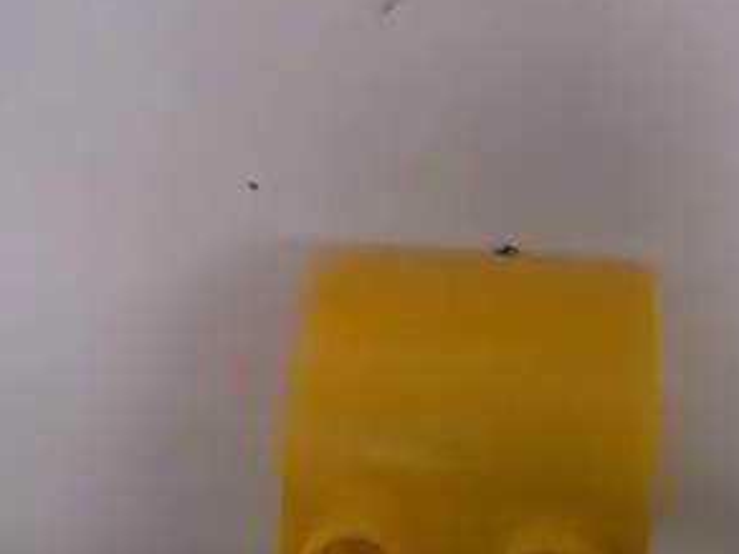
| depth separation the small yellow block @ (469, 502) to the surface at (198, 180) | 1 in |
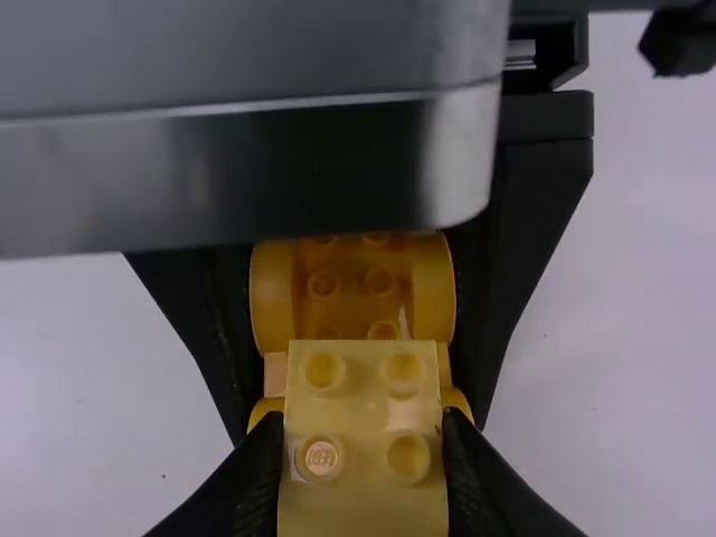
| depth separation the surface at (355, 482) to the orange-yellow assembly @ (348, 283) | 1 in |
